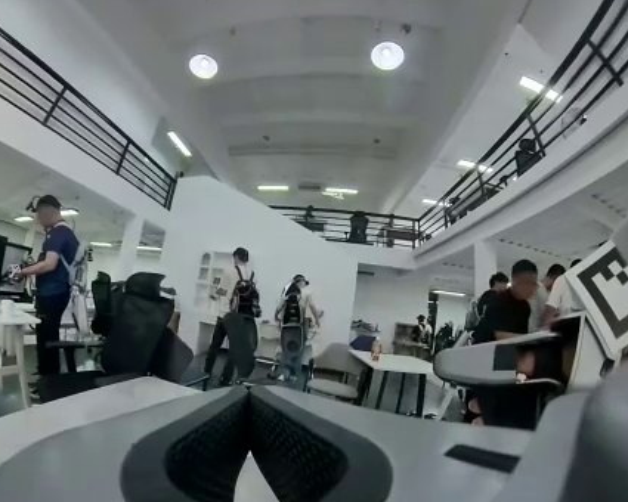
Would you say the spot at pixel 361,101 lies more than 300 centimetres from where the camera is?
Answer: Yes
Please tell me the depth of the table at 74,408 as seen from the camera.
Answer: Along the camera's viewing axis, the table at 74,408 is 9.8 inches out.
